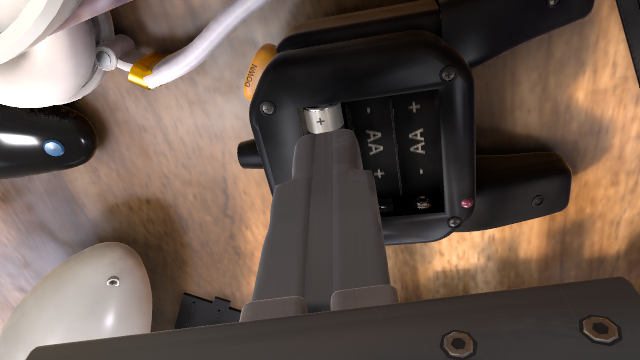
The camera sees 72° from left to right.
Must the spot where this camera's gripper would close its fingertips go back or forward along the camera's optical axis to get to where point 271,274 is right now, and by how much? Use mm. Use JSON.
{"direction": "back", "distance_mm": 62}

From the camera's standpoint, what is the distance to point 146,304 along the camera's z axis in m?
0.24

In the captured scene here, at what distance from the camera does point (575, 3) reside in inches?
6.05

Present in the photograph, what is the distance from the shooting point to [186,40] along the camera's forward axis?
7.81 inches

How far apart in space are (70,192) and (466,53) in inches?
8.95

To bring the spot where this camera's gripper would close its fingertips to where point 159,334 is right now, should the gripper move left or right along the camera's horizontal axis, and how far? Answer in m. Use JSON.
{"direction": "left", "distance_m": 0.030}

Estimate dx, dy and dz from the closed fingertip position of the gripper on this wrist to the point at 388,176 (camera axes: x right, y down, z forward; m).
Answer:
(0.025, 0.003, 0.033)

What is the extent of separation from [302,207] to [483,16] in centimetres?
9.4

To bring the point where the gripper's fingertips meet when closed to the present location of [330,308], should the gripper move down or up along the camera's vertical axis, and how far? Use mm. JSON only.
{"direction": "down", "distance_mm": 29}

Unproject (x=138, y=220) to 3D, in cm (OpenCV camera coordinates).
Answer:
(-10.8, 2.4, 26.1)

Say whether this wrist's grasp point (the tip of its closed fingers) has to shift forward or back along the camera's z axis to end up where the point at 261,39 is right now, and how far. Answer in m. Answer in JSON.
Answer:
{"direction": "forward", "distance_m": 0.041}

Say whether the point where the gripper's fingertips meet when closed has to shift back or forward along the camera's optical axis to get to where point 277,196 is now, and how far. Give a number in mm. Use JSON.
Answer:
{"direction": "back", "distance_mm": 37}

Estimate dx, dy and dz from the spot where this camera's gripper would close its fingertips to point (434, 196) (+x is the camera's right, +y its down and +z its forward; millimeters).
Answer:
(44, 12, 32)

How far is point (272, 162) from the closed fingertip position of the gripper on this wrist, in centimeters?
2.8

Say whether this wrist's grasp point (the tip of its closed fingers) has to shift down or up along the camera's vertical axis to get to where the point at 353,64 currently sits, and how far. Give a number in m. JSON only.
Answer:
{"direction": "up", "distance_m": 0.034}

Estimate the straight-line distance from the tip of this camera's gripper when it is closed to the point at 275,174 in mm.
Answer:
29

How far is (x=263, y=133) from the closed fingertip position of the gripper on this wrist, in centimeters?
3.0

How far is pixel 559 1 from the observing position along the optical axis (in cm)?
15.1

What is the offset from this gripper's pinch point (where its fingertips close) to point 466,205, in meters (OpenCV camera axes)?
(0.053, 0.015, 0.016)

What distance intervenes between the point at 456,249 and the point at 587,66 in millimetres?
113
